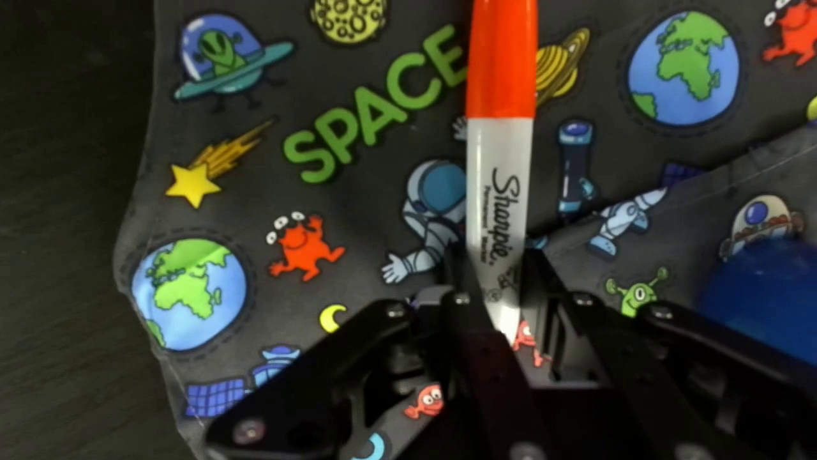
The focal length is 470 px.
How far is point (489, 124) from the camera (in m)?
0.150
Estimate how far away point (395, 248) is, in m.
0.173
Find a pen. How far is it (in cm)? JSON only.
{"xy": [500, 153], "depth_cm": 15.1}
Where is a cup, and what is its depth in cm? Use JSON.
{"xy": [766, 300], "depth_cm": 16.1}
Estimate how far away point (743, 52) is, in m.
0.166
